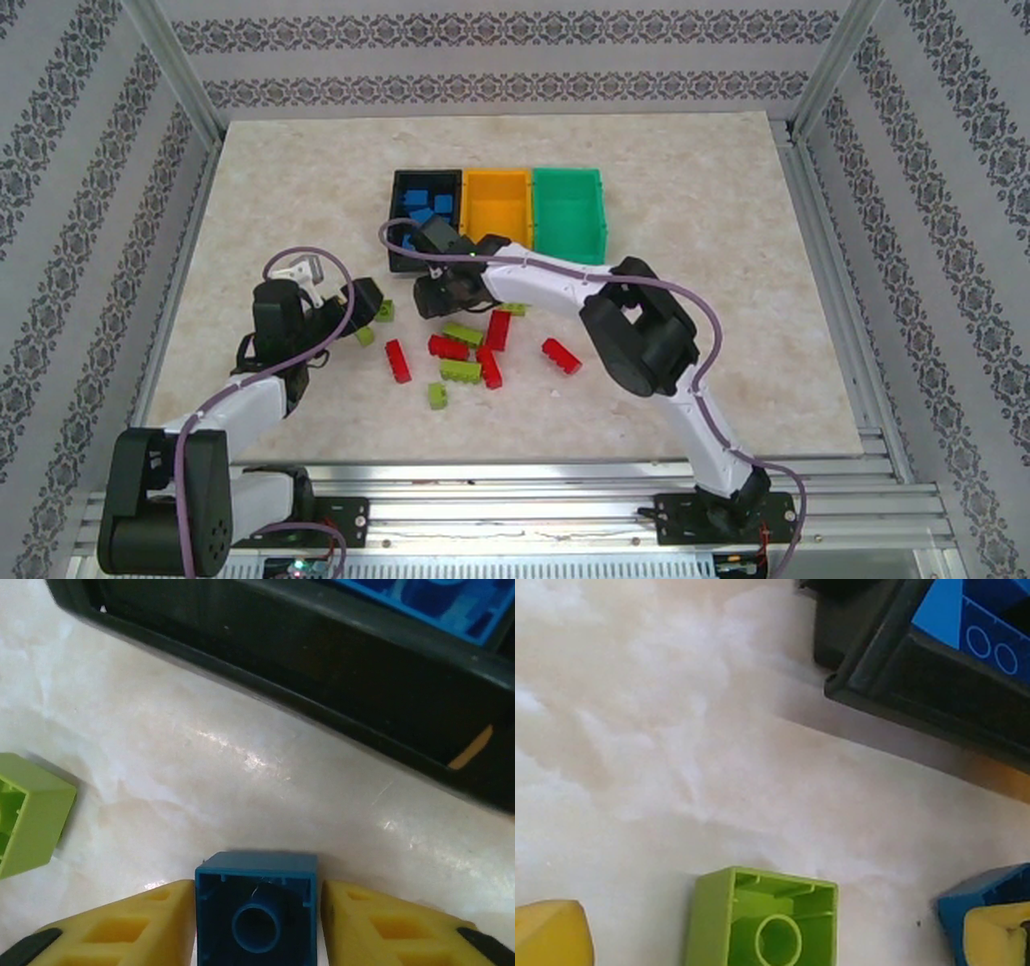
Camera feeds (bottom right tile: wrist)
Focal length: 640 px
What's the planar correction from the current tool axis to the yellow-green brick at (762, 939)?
Left 2.0 cm, down 5.0 cm
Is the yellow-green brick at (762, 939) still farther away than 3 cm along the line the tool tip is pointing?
Yes
